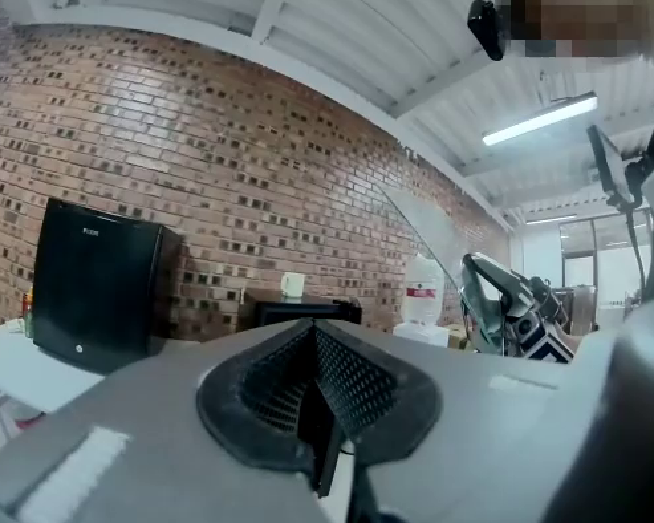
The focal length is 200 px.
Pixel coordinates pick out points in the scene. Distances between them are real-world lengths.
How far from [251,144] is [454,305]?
2.648 m

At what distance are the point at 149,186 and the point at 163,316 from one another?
58.4 cm

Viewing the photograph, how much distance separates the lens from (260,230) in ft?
3.253

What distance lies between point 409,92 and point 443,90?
0.371 meters

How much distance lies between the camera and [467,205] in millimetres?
2588

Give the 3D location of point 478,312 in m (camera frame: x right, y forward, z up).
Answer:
(0.188, 0.224, -0.070)

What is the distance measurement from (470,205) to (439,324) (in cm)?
187.6

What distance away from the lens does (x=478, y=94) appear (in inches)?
50.78

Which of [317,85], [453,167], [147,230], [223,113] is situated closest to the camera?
[147,230]

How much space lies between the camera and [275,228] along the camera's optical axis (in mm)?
1034

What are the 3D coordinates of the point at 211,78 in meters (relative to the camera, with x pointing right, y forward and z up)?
(-0.653, 0.738, 1.020)

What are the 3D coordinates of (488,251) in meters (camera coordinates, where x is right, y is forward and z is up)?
(2.984, 3.223, 0.074)

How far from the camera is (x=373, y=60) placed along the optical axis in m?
1.142

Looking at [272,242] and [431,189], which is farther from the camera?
[431,189]

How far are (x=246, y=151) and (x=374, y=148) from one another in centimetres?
105.3

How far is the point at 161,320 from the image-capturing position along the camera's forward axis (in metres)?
0.607

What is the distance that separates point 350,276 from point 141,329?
113.5cm

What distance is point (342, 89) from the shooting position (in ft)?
4.140

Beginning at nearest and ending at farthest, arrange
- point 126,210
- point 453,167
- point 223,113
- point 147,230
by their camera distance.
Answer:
point 147,230
point 126,210
point 223,113
point 453,167

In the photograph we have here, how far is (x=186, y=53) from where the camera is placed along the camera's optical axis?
2.022 ft

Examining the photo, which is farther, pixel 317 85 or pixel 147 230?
pixel 317 85

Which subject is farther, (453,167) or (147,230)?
(453,167)

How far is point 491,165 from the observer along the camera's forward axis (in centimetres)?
223.5
